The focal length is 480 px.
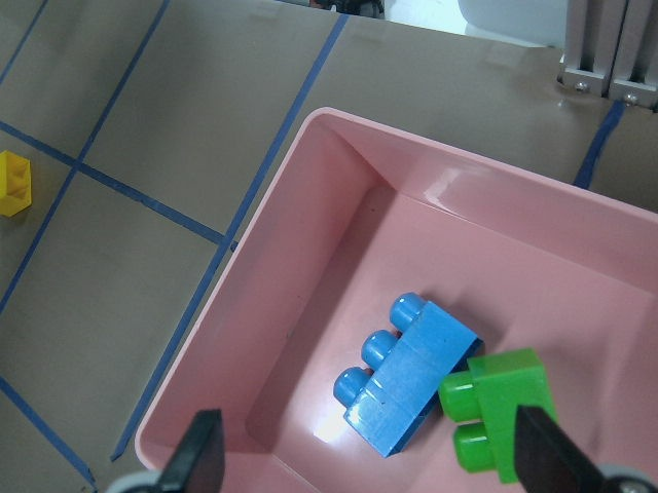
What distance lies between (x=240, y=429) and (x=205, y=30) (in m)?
0.404

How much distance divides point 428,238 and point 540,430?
0.760 ft

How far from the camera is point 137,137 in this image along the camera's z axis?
0.509 m

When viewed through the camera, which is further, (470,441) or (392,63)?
(392,63)

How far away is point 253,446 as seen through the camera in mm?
355

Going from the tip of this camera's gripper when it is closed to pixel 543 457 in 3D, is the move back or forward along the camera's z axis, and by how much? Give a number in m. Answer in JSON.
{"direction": "back", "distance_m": 0.035}

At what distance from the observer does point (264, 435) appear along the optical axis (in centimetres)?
36.2

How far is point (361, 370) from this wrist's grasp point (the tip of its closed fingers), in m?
0.164

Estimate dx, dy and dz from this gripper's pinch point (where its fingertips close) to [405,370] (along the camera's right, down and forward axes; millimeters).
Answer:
(35, 20, 139)

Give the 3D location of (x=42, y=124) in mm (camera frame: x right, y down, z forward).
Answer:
(-353, -149, 583)

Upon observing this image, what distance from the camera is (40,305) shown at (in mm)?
503

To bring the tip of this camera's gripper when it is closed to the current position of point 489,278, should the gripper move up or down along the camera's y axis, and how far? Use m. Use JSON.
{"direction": "up", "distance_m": 0.035}

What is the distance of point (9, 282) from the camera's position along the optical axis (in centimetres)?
53.3

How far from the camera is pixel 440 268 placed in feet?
1.125

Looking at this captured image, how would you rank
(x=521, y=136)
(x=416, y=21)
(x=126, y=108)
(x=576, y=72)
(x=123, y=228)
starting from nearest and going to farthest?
(x=576, y=72), (x=521, y=136), (x=416, y=21), (x=123, y=228), (x=126, y=108)

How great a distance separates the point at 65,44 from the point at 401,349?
23.09 inches

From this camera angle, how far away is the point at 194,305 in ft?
1.392

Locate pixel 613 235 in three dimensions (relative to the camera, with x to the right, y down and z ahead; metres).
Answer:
(0.142, -0.005, 0.240)

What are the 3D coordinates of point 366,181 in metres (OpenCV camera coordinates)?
(0.027, -0.051, 0.370)

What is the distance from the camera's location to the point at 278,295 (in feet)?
1.129

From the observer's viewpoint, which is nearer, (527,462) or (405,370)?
(527,462)

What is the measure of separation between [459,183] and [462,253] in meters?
0.071

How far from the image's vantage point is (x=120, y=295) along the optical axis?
1.516ft

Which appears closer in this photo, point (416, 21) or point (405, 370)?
point (405, 370)

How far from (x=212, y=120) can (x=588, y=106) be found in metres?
0.329

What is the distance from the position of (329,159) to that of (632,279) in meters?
0.202

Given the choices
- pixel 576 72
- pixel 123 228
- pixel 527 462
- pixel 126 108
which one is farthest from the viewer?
pixel 126 108
